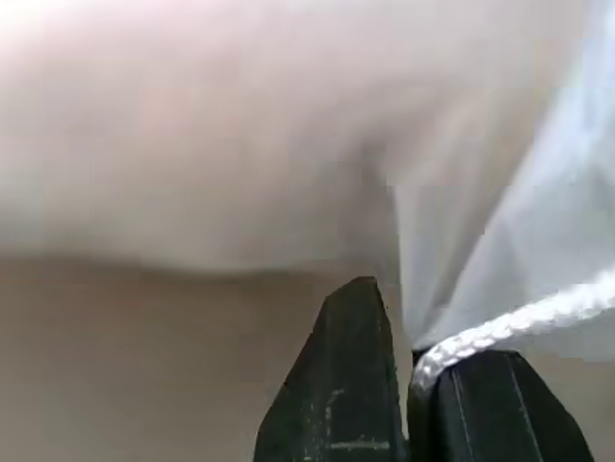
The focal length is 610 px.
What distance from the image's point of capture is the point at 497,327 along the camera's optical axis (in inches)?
2.96

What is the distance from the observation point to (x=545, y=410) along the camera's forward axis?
65 millimetres

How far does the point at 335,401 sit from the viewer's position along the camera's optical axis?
6.4 cm

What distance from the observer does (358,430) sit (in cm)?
6.1

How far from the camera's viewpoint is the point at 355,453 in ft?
0.192

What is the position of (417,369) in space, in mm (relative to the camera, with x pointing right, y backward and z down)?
(14, -74, 17)

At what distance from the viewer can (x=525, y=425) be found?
2.48 inches

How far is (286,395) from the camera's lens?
0.069 metres

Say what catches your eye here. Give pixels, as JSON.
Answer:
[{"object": "white cord", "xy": [569, 303]}]

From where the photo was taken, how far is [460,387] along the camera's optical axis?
0.068 meters
